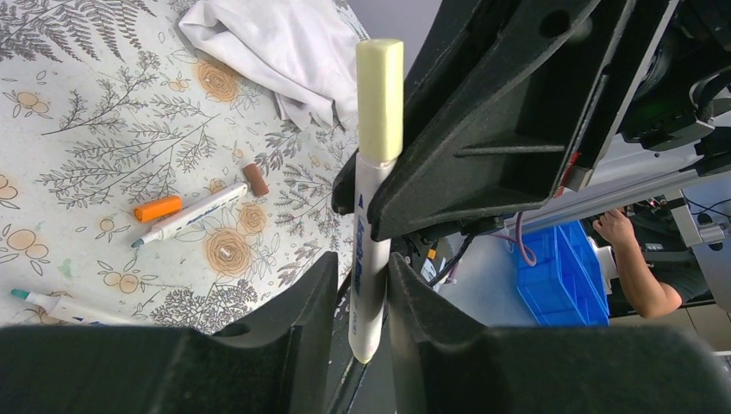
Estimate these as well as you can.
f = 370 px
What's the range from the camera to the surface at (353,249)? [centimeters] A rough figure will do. 12 cm.
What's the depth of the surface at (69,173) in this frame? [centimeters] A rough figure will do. 24 cm.
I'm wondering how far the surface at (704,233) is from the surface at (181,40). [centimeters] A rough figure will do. 103 cm.
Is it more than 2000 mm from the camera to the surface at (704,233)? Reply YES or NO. NO.
